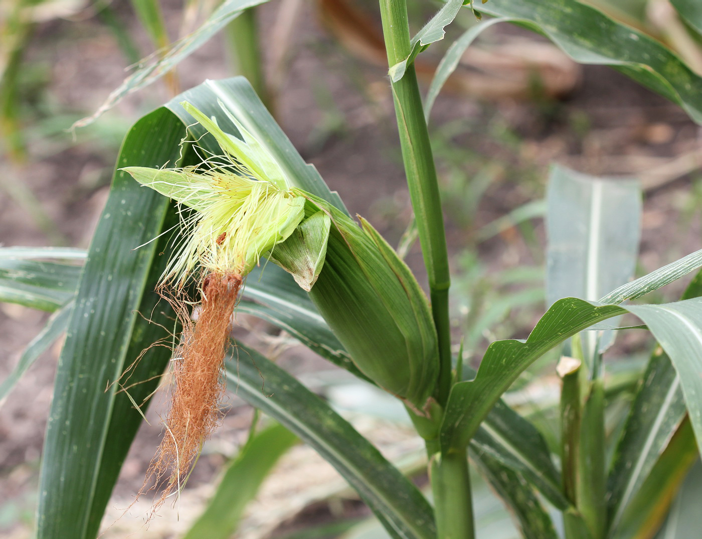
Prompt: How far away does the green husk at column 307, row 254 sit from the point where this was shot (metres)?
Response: Around 0.417 m

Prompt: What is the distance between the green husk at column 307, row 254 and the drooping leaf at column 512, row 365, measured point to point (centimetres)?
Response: Around 16.3 cm

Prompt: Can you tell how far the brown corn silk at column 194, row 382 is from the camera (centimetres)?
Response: Around 44.0 cm

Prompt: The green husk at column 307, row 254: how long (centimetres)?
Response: Around 21.7 cm

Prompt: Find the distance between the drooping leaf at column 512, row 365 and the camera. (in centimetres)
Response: Around 48.6 cm

